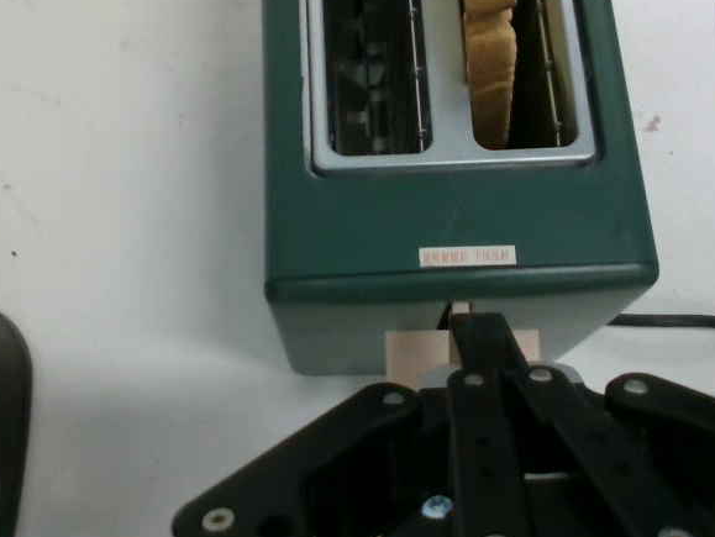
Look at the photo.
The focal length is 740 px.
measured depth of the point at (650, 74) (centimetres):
43.7
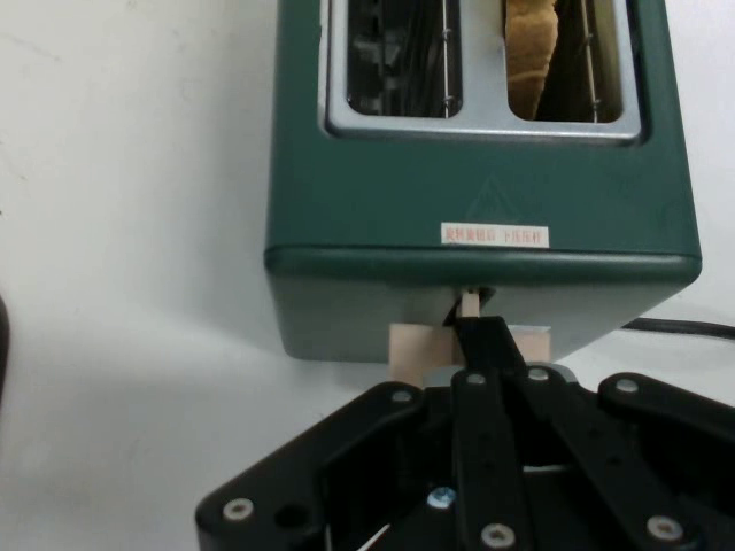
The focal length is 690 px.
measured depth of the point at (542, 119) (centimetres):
26.6
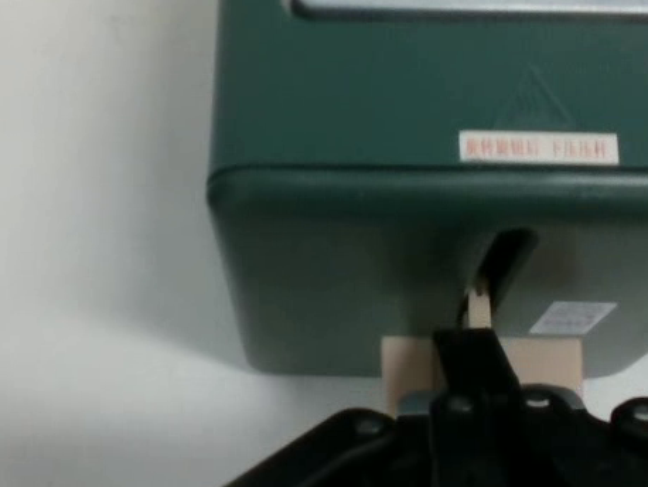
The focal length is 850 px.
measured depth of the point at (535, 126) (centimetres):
16.9
